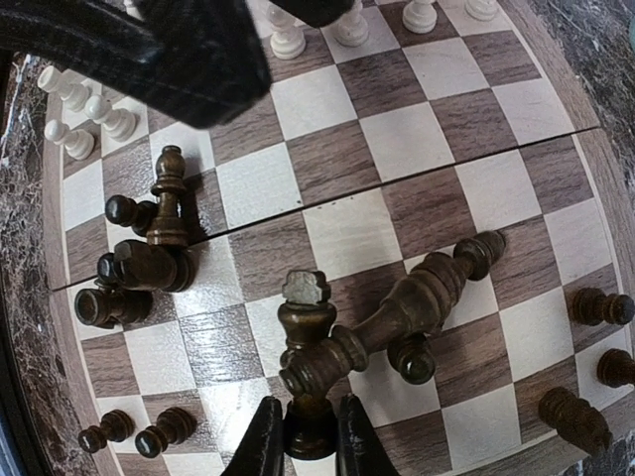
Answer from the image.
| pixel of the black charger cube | no black charger cube in this image |
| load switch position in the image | load switch not visible |
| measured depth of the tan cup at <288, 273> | tan cup not visible |
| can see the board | yes |
